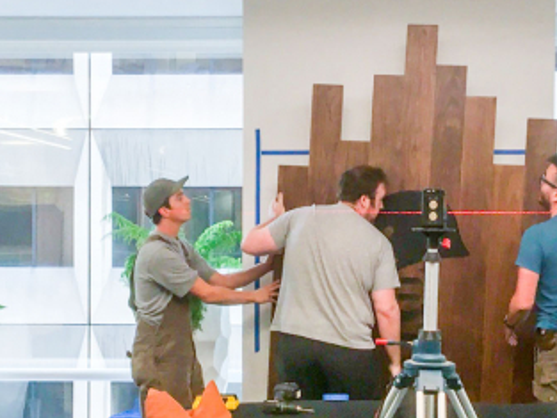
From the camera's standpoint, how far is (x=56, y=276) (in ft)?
17.9

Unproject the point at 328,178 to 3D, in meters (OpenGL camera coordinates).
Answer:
(0.25, 0.15, -4.47)

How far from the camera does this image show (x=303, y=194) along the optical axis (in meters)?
4.47

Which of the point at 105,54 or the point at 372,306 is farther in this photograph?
the point at 105,54

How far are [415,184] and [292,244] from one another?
0.86 meters

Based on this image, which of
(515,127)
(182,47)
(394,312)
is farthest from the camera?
(182,47)

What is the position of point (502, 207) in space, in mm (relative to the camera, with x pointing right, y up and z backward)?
(1117, 9, -4385)

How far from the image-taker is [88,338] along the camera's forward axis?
5439mm

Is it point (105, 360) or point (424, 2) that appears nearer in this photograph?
point (424, 2)

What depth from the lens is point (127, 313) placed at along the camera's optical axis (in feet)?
17.8

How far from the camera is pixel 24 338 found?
547 cm

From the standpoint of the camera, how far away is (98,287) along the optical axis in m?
5.45

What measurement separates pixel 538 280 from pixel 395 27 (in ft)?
5.16

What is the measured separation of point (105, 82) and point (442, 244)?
12.0ft

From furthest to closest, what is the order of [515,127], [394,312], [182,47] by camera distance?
[182,47]
[515,127]
[394,312]

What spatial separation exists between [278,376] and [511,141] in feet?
5.54

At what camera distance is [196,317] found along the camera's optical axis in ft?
15.6

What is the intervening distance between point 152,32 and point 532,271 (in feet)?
9.22

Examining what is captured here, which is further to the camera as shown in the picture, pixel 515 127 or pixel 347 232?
pixel 515 127

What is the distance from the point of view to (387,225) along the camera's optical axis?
14.3 feet

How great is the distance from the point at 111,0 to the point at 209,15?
58 cm

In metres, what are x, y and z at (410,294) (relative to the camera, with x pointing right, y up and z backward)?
(0.65, -0.42, -4.33)

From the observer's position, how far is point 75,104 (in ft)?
18.0
